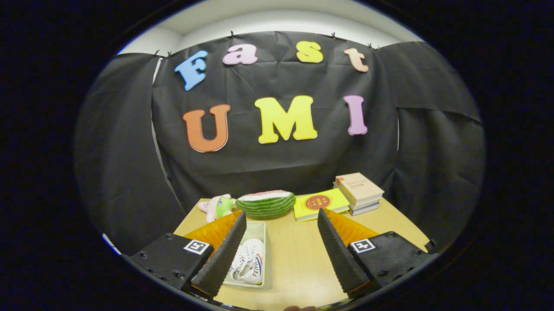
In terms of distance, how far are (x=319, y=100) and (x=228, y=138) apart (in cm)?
57.1

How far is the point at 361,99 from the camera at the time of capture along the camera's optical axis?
2.327ft

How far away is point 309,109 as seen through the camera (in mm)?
726

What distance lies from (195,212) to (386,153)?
1335 mm

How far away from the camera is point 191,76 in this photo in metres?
0.613

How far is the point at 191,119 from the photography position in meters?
0.707

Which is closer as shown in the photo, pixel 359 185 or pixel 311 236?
pixel 311 236

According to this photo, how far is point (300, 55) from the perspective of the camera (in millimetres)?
617

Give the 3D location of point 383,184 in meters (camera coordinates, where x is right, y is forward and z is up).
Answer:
(0.828, 0.883, -0.256)

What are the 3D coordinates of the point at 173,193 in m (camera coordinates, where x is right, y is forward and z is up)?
(-0.866, 0.835, -0.339)

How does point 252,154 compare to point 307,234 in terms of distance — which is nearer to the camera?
point 307,234

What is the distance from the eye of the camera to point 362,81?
2.207ft

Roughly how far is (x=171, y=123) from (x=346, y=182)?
115.9cm

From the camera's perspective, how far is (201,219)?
56.5cm

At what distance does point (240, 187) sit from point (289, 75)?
82.4 cm

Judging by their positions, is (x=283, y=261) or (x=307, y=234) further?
(x=307, y=234)

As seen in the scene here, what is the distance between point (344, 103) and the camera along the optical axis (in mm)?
721

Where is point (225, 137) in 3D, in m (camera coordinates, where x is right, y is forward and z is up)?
(-0.316, 0.748, 0.132)

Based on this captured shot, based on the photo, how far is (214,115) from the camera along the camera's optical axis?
0.712 m

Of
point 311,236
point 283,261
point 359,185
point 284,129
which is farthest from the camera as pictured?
point 284,129

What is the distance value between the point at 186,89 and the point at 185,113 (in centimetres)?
19.7

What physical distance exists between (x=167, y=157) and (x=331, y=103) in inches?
46.22

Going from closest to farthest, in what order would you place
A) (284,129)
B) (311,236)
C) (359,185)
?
(311,236) → (359,185) → (284,129)
